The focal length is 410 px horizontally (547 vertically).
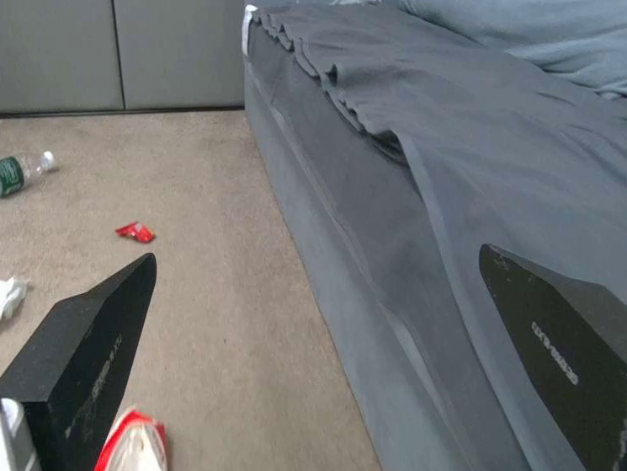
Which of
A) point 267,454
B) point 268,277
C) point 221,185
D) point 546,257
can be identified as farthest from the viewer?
point 221,185

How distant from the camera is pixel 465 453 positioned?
30.3cm

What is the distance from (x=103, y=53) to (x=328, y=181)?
1.034 metres

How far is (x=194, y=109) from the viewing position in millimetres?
1378

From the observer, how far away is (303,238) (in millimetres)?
768

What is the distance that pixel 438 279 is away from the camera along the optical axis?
33.4 cm

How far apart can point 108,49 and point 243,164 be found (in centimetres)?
53.8

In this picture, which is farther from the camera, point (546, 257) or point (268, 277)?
point (268, 277)

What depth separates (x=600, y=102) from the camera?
647mm

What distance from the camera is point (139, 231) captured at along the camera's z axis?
825 mm

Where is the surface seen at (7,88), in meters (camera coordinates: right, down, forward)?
(-0.926, -0.335, 1.178)

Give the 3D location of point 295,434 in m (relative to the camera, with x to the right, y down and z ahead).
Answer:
(-0.024, 0.201, 0.543)

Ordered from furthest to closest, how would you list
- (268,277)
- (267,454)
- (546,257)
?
(268,277), (267,454), (546,257)

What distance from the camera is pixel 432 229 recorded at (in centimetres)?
34.4

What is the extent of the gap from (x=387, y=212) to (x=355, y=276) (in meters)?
0.127

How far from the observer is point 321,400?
23.11 inches

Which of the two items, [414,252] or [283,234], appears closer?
[414,252]

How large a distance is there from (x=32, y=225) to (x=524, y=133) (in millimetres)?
895

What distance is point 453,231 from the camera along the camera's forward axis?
1.083 feet

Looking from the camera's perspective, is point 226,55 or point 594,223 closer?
point 594,223

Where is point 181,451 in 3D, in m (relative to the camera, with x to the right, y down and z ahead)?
(-0.170, 0.207, 0.506)

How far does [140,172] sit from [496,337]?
0.947 meters

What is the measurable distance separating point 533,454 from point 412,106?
12.96 inches
